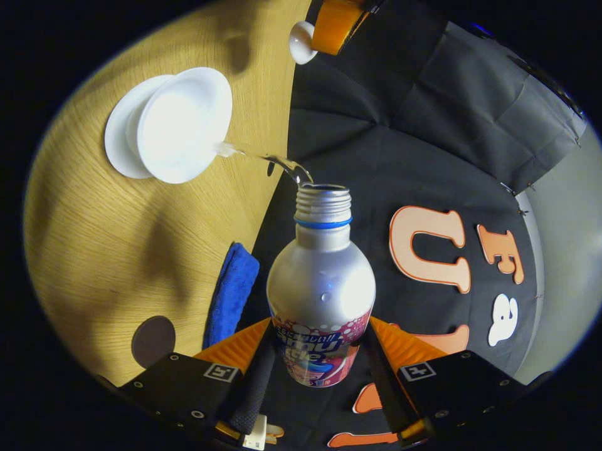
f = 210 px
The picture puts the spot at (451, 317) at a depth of 370 millimeters.
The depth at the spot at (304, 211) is 89 millimeters.
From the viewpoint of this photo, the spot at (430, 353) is 66 millimeters away.
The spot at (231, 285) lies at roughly 292 millimeters from the camera.
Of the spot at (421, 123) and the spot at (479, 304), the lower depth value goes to the spot at (479, 304).
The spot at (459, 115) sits 436 millimeters from the camera.
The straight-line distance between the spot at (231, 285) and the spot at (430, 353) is 288 millimeters.
